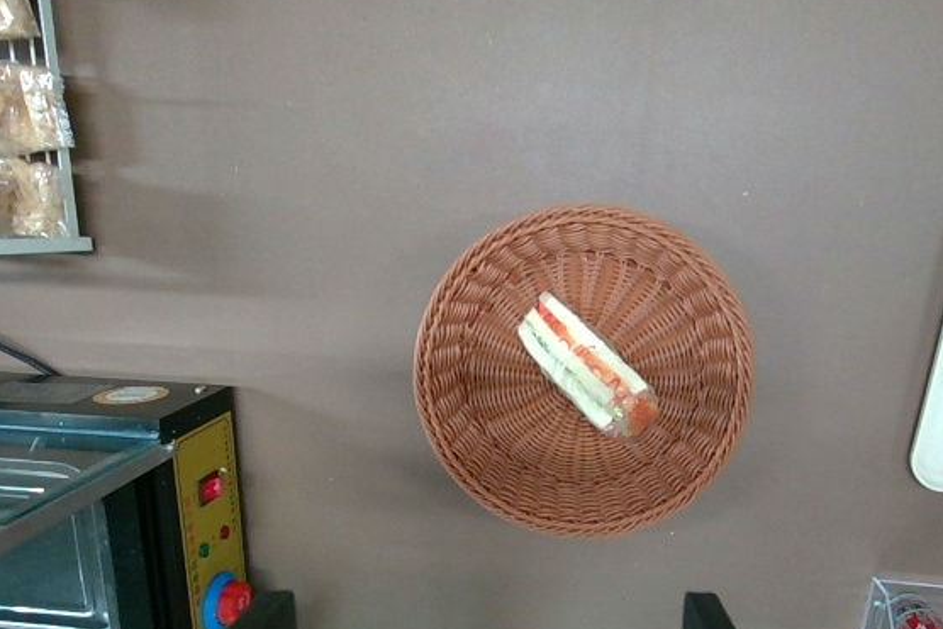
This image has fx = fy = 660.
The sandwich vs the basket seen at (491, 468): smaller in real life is the sandwich.
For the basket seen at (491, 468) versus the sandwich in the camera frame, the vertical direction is down.
